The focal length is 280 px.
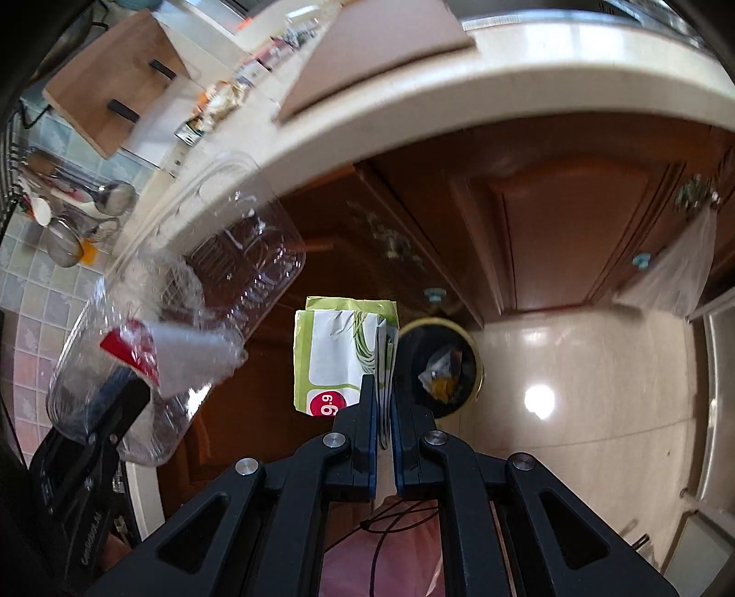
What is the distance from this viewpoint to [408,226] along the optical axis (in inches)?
11.50

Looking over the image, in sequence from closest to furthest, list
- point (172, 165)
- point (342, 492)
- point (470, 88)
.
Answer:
point (342, 492), point (470, 88), point (172, 165)

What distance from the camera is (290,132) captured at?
0.179 meters

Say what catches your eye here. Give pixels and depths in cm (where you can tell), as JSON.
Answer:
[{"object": "plastic bag", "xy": [680, 271]}, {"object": "round bin", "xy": [441, 368], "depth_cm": 82.5}]

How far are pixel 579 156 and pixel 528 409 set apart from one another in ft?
2.329

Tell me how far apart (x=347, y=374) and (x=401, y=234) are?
0.221m

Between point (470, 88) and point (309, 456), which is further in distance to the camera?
point (470, 88)

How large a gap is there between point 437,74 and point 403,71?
0.027 meters

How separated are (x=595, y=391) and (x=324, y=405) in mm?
829

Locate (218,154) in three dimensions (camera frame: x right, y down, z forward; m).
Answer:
(-0.186, -0.186, 0.256)

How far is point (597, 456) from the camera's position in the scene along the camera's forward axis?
55.2 centimetres

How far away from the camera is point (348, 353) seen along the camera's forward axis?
11.8 centimetres

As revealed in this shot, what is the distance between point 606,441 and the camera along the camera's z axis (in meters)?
0.553

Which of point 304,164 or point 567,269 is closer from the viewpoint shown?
point 304,164

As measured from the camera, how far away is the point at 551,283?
47.0 cm

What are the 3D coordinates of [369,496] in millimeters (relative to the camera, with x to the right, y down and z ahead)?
(-3, 49, 65)

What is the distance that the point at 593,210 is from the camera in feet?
0.805

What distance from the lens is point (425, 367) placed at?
2.775ft
